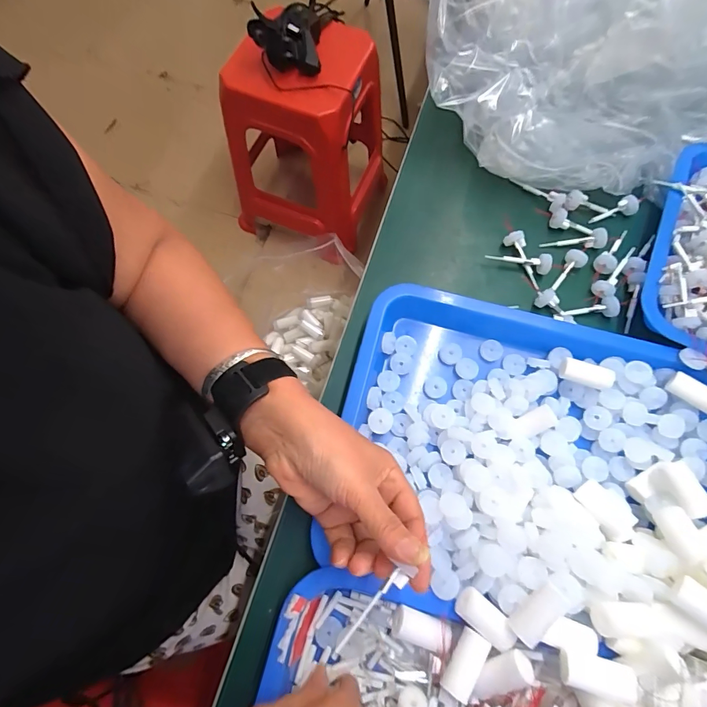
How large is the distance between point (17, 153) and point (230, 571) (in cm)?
43.3

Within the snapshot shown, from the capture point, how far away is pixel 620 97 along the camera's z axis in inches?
16.30

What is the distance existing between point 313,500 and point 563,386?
25.2cm

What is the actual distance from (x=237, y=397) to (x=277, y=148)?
1.284 m

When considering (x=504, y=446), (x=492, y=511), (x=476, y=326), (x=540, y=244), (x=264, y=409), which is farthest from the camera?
(x=540, y=244)

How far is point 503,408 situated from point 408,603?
6.84 inches

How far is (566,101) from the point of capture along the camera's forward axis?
1.322 feet

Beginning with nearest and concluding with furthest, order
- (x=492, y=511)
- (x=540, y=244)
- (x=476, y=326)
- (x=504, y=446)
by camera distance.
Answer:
(x=492, y=511) → (x=504, y=446) → (x=476, y=326) → (x=540, y=244)

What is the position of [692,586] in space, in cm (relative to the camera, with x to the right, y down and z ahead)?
(22.5, 15.5, 25.8)

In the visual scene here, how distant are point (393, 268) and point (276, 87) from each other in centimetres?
67.1

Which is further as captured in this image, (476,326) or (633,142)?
(633,142)

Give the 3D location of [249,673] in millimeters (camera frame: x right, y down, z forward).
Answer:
(-78, 239, 292)

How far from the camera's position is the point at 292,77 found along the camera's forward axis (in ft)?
2.797

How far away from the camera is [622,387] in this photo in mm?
355

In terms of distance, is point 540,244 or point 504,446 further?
point 540,244

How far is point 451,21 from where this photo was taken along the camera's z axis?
1.302ft

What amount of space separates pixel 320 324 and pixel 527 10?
510 mm

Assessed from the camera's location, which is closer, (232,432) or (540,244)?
(232,432)

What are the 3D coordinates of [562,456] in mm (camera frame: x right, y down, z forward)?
(179, 89, 335)

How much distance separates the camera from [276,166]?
1.391 m

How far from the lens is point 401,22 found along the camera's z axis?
1.491 m

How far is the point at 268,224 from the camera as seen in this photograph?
1.241m

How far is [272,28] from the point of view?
795 millimetres
